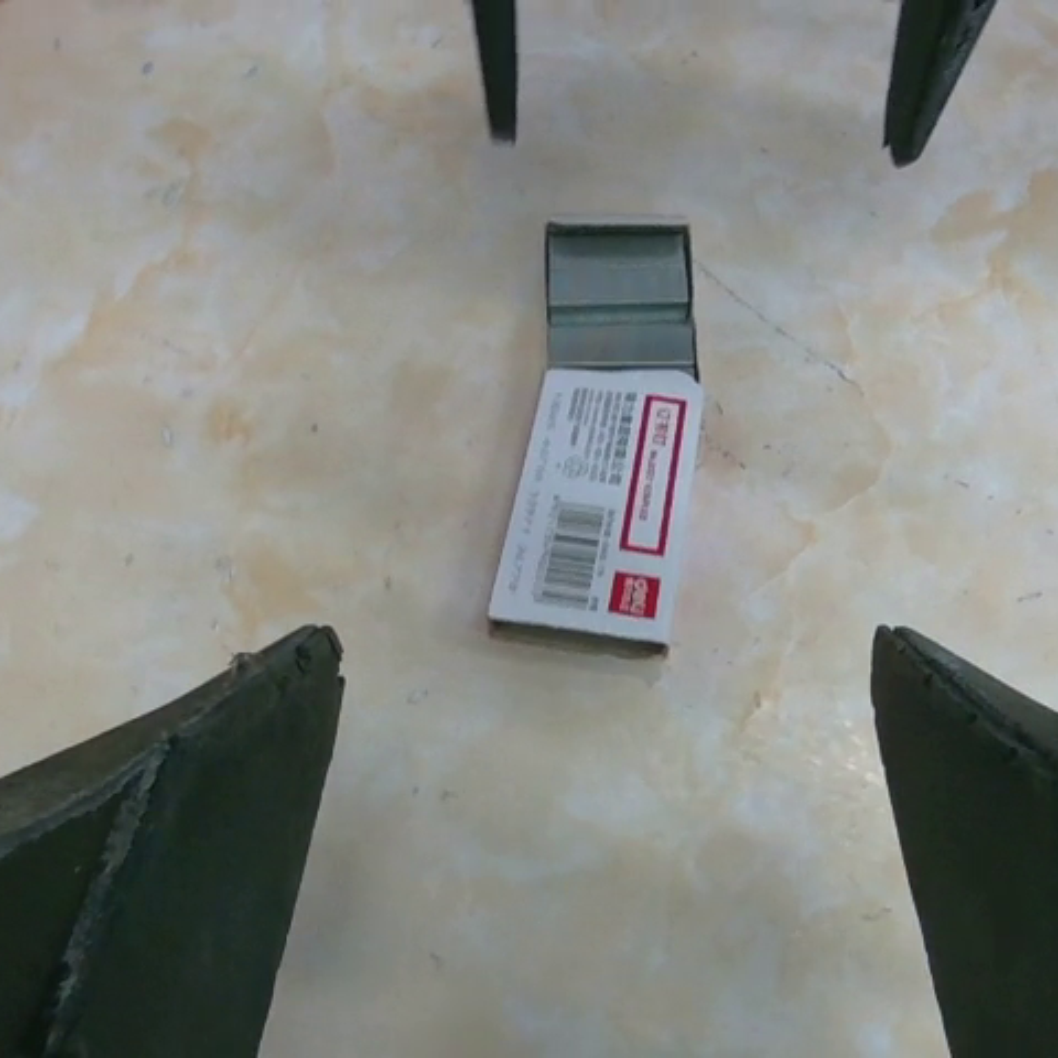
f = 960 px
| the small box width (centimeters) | 3.8 |
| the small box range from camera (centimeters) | 20.3 |
